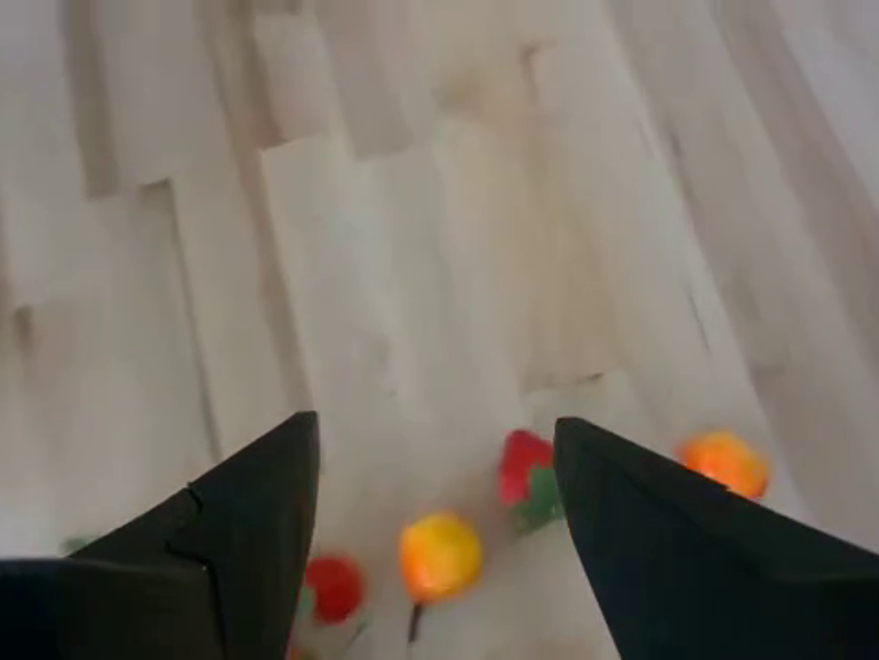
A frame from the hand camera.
### Going 4 cm along the direction the fingers point: short of the orange-yellow fruit near <718, 455> still?
Yes.

### For the orange-yellow fruit near <718, 455>, give the up-or-down offset from the gripper's boresight in the wrist image.
Down by 5.8 cm.

### how much left or right till im lined up with the orange-yellow fruit near <718, 455>
Right by 11.0 cm.

